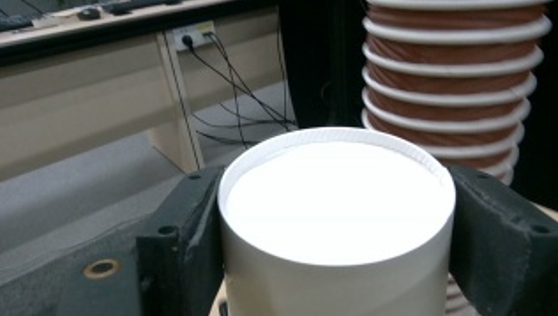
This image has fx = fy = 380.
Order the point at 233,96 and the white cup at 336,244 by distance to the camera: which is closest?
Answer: white cup at 336,244
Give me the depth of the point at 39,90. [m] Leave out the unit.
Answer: 1.321
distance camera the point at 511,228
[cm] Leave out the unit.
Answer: 6.8
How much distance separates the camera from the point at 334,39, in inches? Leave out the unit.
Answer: 53.1
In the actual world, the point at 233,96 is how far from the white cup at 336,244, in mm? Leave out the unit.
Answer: 1690
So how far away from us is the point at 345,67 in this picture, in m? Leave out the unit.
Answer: 1.364
